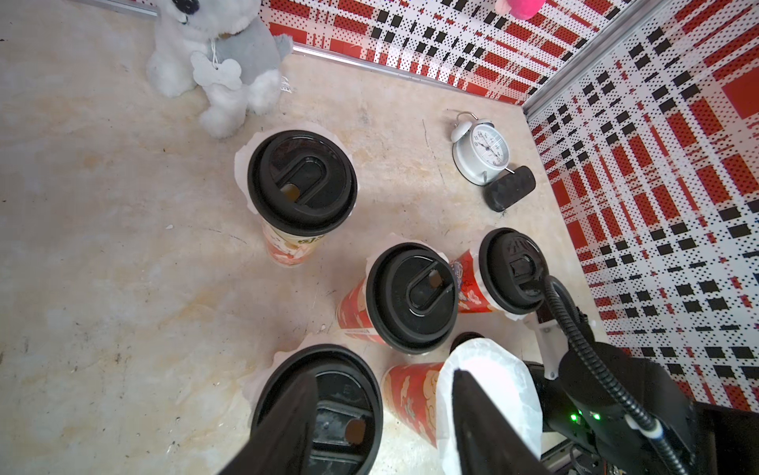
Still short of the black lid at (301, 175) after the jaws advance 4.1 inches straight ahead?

Yes.

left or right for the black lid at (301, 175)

Left.

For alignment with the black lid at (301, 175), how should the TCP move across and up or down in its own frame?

Left by 2.6 inches / up by 1.2 inches.

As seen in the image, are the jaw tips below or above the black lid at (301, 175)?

Below.

